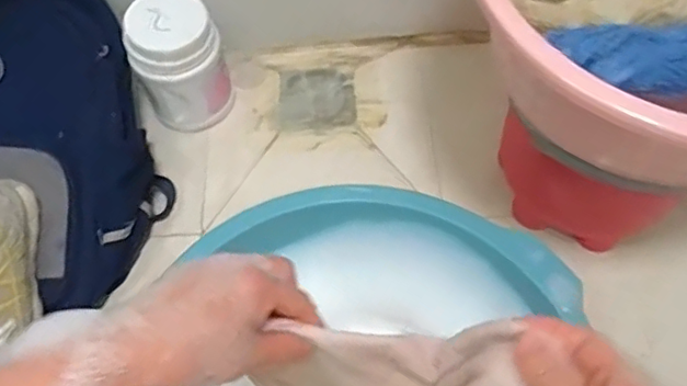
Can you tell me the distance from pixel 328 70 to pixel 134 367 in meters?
0.662

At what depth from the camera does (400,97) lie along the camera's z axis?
86.2 cm

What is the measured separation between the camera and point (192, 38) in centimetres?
73.5

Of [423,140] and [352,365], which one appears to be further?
[423,140]

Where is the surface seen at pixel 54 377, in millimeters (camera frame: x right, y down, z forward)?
(-128, 82, 278)

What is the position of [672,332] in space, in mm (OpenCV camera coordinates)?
(360, 153, 699)

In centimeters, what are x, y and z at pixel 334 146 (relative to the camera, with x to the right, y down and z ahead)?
(-1.2, -6.2, 83.9)

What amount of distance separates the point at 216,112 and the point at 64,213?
23.7cm

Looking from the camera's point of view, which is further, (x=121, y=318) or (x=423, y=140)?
(x=423, y=140)

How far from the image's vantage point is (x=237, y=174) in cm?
81.6

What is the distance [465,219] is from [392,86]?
1.170 ft

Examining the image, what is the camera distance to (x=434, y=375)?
1.255 feet

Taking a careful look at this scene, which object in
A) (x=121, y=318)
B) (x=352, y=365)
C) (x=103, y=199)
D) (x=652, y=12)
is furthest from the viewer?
(x=103, y=199)

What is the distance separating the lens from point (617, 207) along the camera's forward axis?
2.228ft

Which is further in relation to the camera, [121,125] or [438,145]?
[438,145]

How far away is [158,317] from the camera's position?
1.028 feet

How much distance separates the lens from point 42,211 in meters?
0.707

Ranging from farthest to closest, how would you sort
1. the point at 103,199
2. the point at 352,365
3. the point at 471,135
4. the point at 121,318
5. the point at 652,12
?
the point at 471,135 > the point at 103,199 > the point at 652,12 > the point at 352,365 > the point at 121,318

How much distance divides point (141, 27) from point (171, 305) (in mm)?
511

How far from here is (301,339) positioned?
0.373 metres

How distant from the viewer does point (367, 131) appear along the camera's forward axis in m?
0.851

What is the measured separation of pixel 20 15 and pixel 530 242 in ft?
2.136

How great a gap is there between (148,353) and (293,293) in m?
0.100
